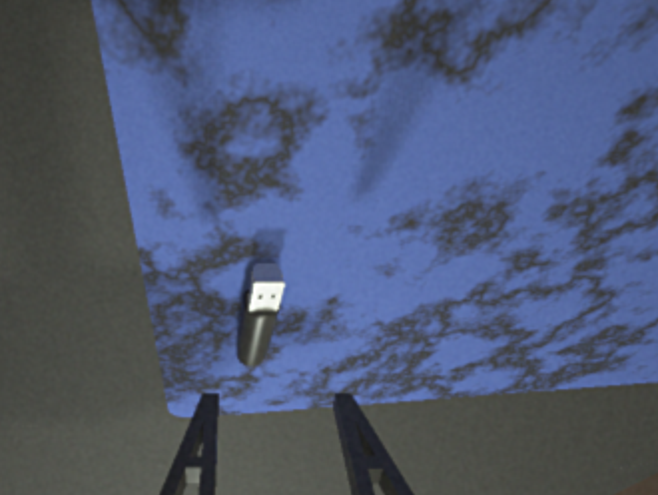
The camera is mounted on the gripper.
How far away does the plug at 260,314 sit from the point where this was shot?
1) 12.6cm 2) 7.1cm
1)
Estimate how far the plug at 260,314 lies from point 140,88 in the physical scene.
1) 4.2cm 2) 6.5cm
2)
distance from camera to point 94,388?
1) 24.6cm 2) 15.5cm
2)
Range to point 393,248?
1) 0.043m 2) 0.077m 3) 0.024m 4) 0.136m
4)
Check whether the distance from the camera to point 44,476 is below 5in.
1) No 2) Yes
1)
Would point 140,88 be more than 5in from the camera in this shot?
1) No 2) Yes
1)
